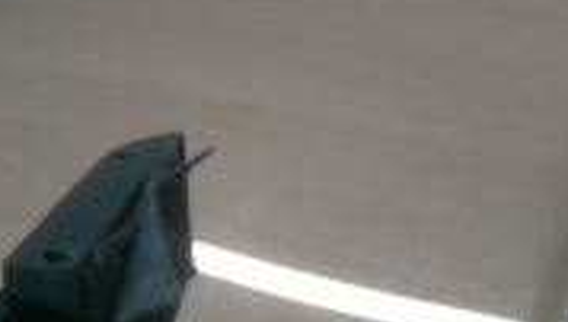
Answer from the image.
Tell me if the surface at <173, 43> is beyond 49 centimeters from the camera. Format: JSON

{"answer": false}

